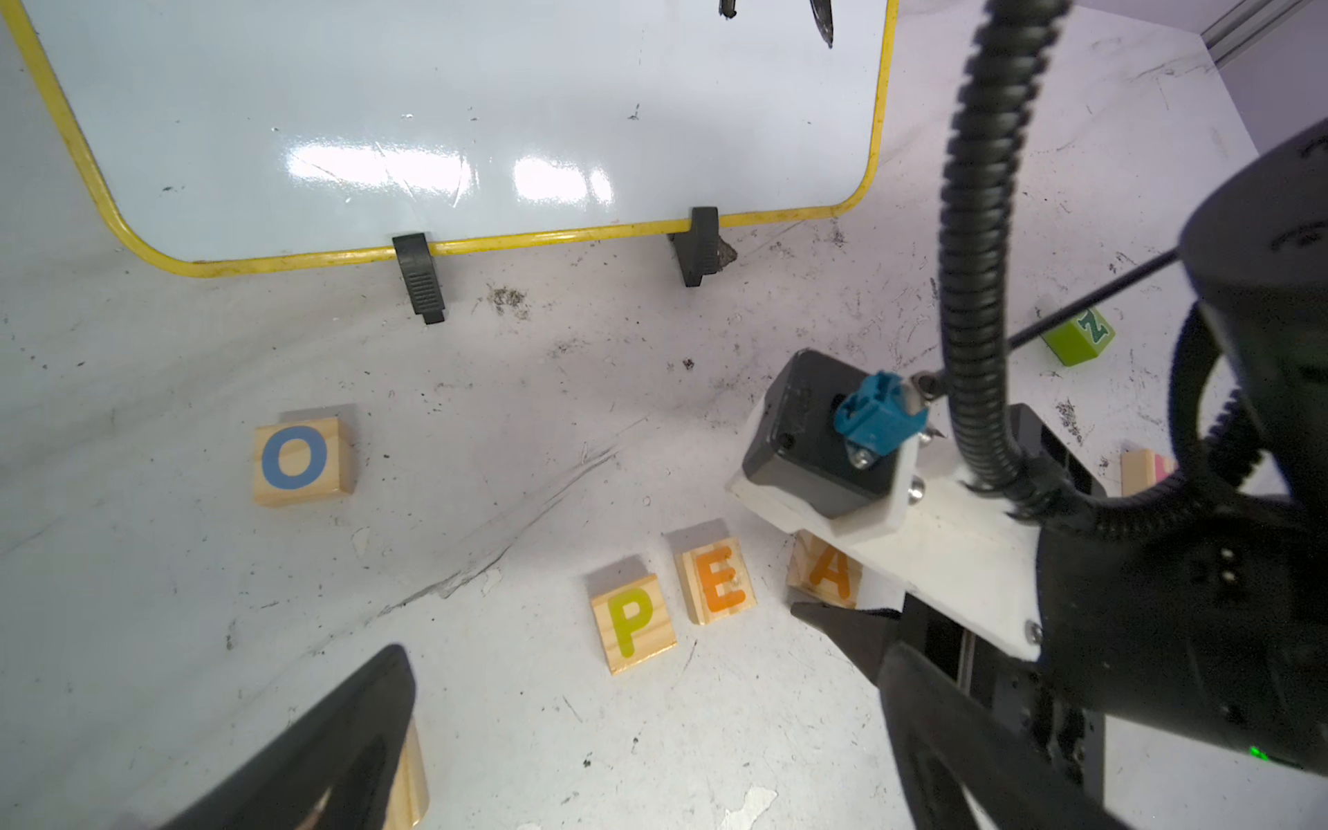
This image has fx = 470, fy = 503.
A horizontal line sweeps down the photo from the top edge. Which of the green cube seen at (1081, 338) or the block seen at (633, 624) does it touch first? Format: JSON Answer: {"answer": "the green cube"}
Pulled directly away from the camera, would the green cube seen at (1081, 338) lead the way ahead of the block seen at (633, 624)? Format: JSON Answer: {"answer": "yes"}
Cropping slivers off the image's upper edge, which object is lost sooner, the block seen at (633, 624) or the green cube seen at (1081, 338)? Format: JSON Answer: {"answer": "the green cube"}
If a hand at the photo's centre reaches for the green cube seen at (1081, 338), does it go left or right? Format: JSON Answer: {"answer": "right"}
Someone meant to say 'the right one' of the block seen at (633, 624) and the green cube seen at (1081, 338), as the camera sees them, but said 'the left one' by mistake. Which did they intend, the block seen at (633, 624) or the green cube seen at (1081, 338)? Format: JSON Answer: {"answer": "the green cube"}
